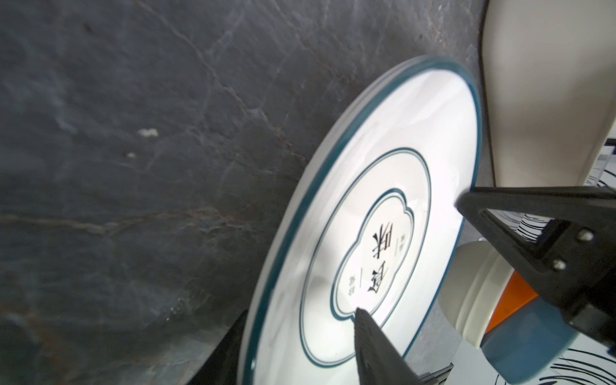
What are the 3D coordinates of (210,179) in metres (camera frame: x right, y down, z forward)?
(-0.034, -0.006, 0.077)

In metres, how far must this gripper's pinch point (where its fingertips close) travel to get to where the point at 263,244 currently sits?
0.036

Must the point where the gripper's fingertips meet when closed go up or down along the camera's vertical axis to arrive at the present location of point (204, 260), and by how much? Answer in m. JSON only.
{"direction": "up", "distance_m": 0.027}

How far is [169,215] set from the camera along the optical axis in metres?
0.072

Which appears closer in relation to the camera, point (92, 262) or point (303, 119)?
point (92, 262)

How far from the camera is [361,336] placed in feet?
0.269

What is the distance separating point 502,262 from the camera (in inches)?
8.38

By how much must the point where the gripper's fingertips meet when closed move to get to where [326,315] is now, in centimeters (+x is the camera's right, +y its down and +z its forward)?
(1.2, 0.9, 2.2)

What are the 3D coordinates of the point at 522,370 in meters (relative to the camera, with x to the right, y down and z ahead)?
(0.185, 0.139, 0.183)

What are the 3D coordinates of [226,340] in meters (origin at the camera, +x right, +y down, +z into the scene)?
(-0.027, 0.046, 0.073)

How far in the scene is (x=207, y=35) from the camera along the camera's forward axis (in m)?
0.064

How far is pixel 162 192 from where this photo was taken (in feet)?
0.227

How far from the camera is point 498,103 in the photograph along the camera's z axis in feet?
0.619

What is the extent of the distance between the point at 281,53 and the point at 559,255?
20.4cm

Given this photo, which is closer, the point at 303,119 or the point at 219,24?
the point at 219,24

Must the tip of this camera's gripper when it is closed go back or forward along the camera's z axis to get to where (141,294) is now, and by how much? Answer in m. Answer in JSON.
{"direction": "back", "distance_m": 0.020}

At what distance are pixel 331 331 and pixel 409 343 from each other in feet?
0.381

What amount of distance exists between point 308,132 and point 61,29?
2.93 inches

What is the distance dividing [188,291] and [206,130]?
5.8cm

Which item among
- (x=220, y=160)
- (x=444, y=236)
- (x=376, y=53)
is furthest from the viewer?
(x=444, y=236)

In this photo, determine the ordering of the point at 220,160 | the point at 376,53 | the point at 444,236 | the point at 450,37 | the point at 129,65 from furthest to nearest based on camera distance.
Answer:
the point at 444,236, the point at 450,37, the point at 376,53, the point at 220,160, the point at 129,65

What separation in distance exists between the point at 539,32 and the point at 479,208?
0.109 meters

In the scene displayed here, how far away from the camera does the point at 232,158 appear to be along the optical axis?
79mm

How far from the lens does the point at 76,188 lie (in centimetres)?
5.7

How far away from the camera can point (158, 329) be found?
3.21 inches

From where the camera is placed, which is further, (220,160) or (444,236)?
(444,236)

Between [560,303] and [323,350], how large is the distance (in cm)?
15.2
